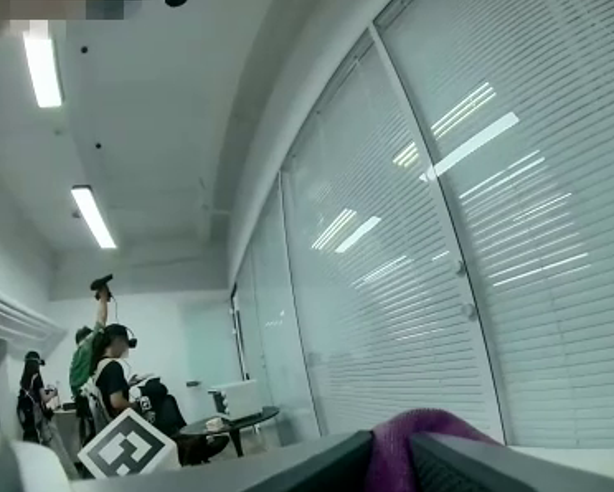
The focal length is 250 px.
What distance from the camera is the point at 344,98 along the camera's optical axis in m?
1.20

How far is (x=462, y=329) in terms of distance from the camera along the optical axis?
1.589ft

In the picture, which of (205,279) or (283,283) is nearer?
(283,283)

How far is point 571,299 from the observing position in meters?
0.28

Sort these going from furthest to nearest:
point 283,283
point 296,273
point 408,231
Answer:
point 283,283 > point 296,273 > point 408,231

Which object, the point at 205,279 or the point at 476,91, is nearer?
the point at 476,91

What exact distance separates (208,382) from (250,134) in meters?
3.66

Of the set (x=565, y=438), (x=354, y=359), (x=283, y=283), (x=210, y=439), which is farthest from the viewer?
(x=210, y=439)

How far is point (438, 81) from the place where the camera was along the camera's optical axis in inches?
25.61

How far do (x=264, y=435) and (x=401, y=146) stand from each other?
341.6 centimetres

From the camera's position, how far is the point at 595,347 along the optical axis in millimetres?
218

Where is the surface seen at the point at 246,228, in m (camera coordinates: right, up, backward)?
(-0.668, 0.198, -2.923)

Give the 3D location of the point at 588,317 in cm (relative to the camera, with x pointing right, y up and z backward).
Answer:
(48.0, -9.9, -24.2)

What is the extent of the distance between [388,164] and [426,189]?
0.711 ft

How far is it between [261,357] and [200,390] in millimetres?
2161

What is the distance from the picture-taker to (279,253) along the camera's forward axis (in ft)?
6.04

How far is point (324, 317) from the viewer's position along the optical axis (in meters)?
1.17

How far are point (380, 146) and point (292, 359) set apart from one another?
4.362ft

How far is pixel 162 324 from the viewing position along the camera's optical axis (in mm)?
4011

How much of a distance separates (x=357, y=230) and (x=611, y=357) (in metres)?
0.86

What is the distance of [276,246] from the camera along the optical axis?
1.91 meters

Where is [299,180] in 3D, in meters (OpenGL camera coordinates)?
(-0.053, 0.401, -1.603)

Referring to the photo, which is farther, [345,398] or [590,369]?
[345,398]
